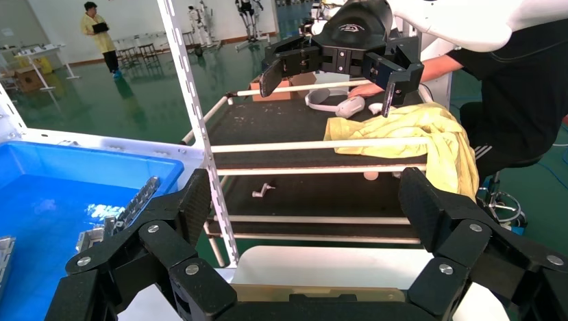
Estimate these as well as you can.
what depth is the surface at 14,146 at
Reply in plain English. The surface at 14,146 sits about 578 mm away.
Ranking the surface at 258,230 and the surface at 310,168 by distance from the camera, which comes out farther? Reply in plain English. I'd go with the surface at 258,230.
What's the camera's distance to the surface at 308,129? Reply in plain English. The camera is 1350 mm from the surface at 308,129.
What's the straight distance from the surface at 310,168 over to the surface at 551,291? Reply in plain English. Close to 1056 mm.
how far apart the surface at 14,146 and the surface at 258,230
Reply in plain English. Around 980 mm.
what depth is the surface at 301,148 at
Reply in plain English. 1207 mm.
